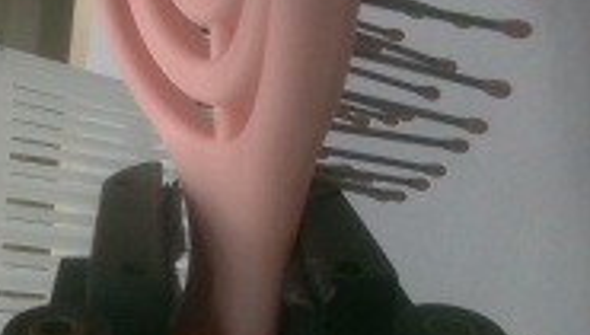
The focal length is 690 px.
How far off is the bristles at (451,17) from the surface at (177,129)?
10.9cm
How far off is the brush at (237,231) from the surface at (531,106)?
10.0cm
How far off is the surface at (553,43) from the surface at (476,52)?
1.9cm
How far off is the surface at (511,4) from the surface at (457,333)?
11.2cm
